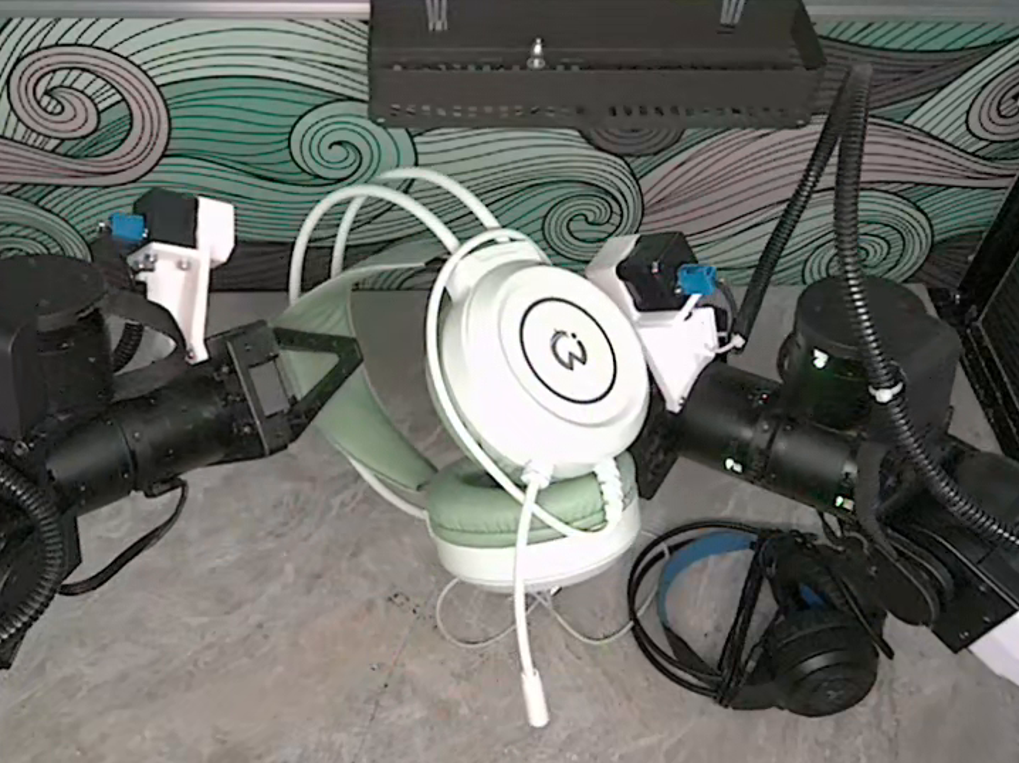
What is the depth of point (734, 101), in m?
0.951
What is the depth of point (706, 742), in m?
0.897
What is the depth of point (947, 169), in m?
1.179
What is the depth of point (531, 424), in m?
0.431
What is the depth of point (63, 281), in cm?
44.6
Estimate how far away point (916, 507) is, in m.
0.484
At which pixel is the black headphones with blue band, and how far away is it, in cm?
(784, 655), 86.7 cm
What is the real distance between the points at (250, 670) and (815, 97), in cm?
72.6
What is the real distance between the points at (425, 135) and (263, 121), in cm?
17.6
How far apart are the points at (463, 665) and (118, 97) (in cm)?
68.2
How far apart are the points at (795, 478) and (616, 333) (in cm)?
13.6
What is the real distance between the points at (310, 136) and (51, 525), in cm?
77.2
